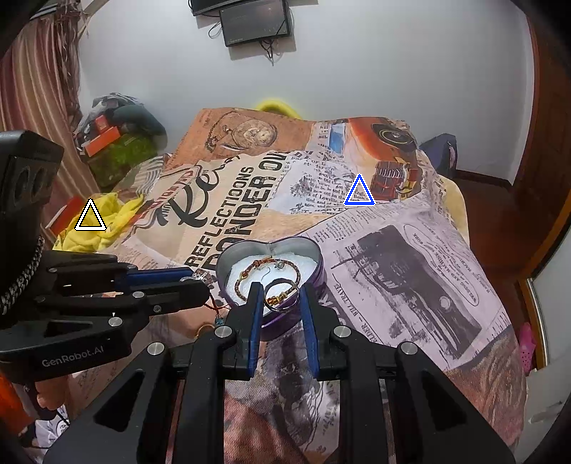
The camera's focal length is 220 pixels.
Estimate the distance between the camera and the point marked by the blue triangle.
34.0 centimeters
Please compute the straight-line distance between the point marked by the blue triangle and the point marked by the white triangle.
73.4 centimeters
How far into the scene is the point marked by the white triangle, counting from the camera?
49.8 centimeters
